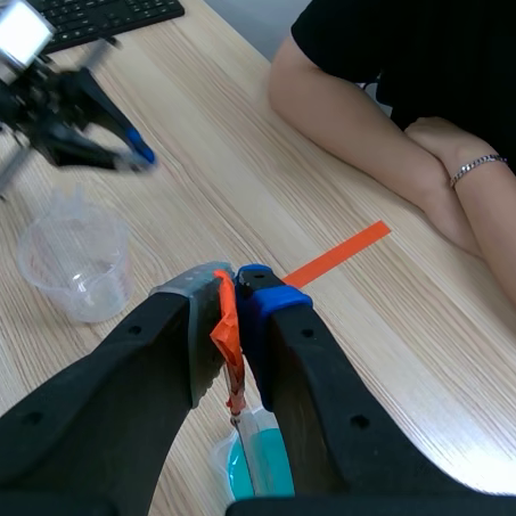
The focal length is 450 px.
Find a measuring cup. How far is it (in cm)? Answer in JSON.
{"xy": [72, 251], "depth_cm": 45.5}
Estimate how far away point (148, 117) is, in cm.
59.9
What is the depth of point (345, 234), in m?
0.523
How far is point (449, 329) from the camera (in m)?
0.471
